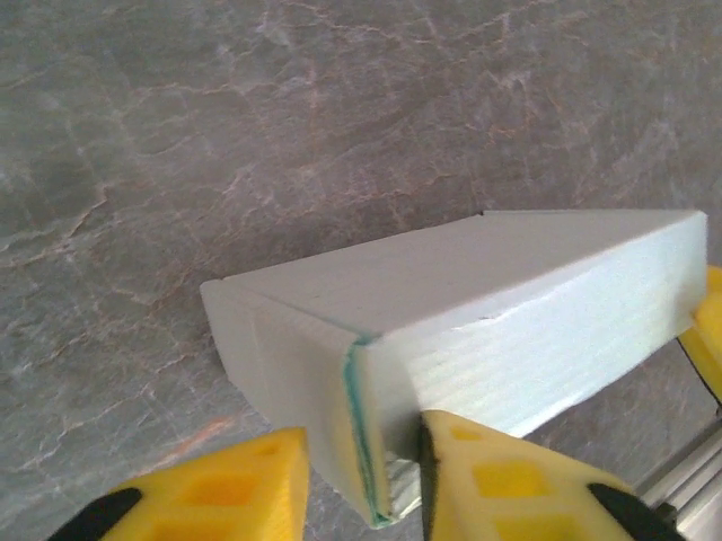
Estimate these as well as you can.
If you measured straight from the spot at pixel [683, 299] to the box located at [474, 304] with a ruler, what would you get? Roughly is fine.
4in
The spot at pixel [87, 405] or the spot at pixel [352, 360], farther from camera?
the spot at pixel [87, 405]
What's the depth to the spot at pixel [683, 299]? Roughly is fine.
Somewhere near 6in.
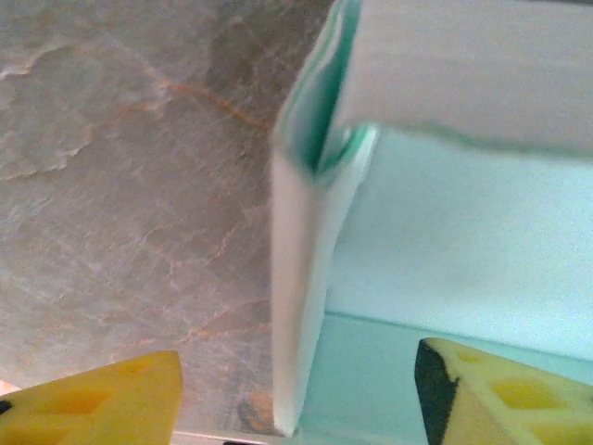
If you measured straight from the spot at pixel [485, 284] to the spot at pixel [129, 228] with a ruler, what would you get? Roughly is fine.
4in
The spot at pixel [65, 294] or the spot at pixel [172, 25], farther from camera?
the spot at pixel [65, 294]
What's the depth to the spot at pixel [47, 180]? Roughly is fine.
Somewhere near 4in.
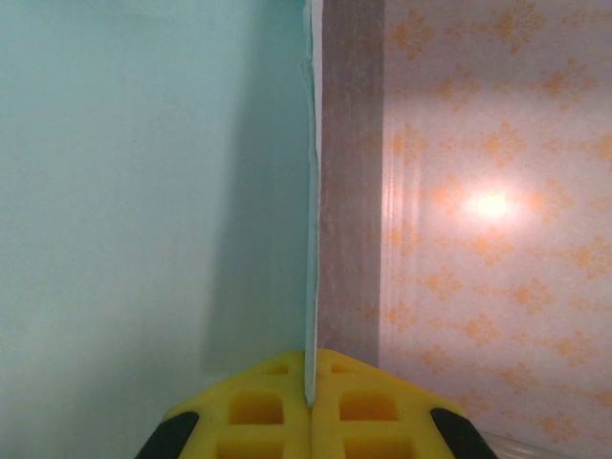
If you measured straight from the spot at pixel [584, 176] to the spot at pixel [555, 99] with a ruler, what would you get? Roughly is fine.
4in
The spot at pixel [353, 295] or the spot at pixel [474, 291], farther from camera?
the spot at pixel [474, 291]
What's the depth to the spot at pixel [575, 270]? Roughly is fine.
Somewhere near 20in.
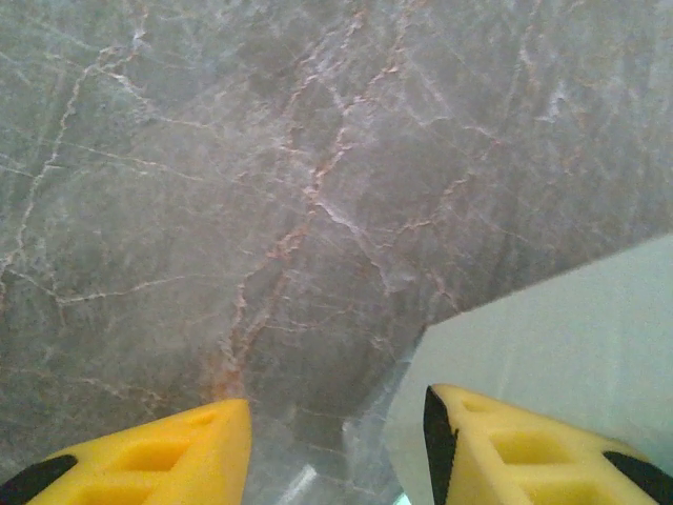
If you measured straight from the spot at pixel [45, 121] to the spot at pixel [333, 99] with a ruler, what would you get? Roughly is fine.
3in
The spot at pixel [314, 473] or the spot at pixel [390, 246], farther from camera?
the spot at pixel [390, 246]
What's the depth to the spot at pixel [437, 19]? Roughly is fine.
Somewhere near 6in.
